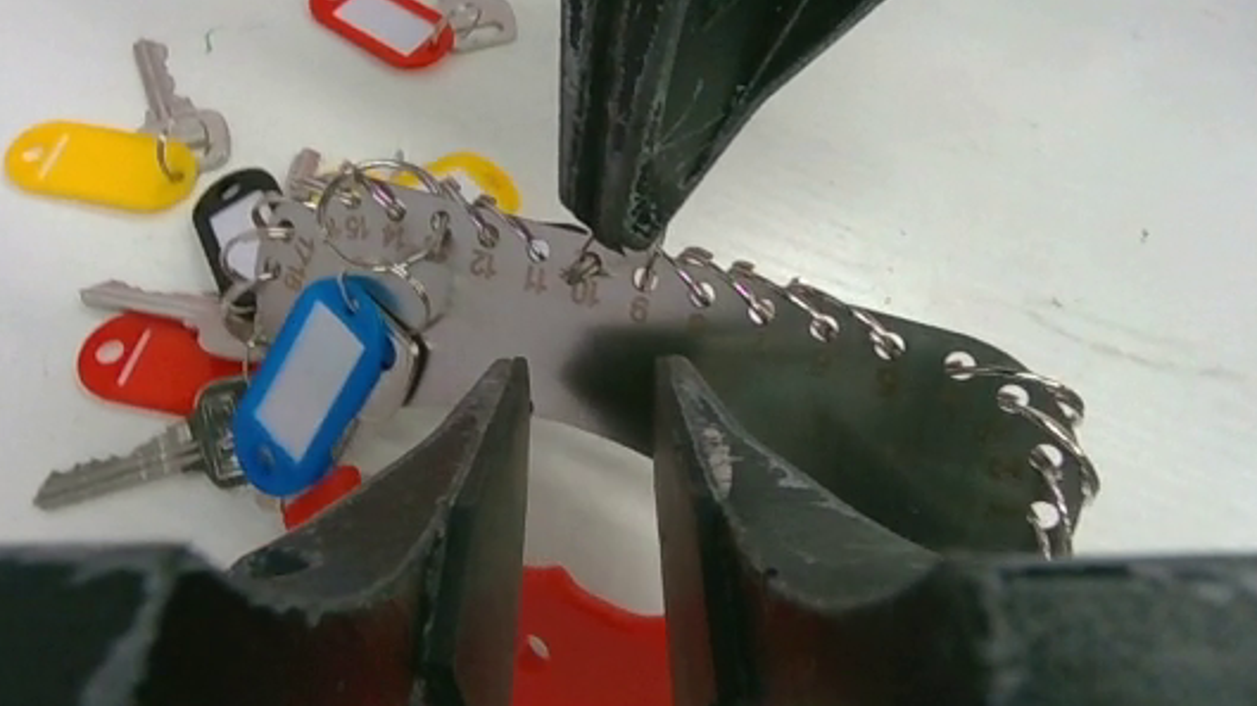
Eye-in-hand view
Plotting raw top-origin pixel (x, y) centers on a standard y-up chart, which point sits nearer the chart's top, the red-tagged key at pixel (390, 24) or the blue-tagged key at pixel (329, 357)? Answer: The blue-tagged key
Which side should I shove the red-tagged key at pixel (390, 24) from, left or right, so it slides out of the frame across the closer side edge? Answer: Right
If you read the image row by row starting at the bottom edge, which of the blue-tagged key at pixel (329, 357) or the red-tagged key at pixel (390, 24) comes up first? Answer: The blue-tagged key
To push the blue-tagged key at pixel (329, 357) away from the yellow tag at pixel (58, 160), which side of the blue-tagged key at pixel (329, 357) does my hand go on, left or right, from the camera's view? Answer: Left
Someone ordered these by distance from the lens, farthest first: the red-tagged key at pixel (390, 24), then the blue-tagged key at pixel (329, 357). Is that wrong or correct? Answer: Correct
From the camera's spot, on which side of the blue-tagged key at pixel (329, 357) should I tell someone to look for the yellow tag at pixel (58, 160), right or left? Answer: Left
